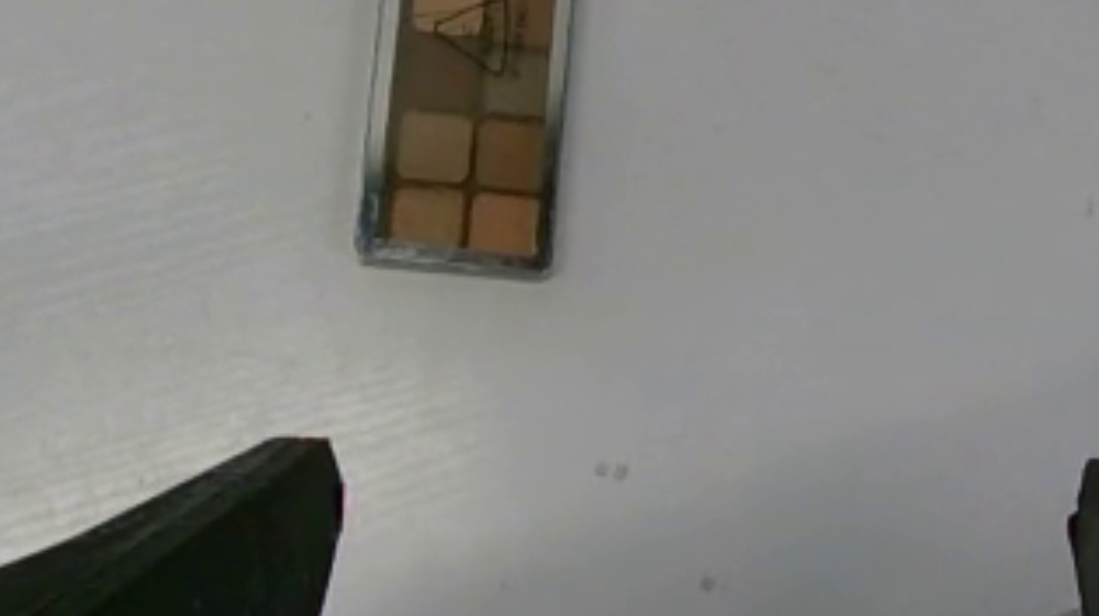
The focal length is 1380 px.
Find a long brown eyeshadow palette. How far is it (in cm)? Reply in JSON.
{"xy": [477, 1], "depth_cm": 37.9}
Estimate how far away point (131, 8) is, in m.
0.364
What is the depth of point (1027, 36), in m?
0.420
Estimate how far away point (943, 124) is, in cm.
41.0
